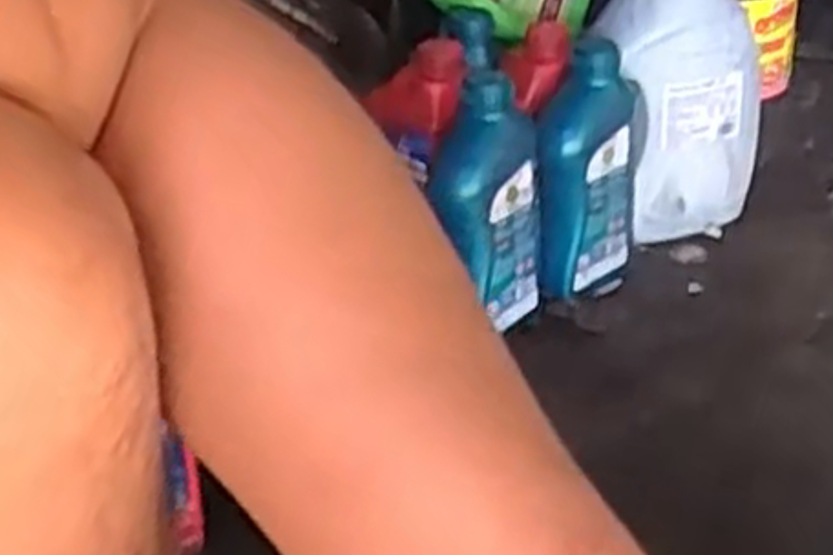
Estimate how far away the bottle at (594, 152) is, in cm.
120.5
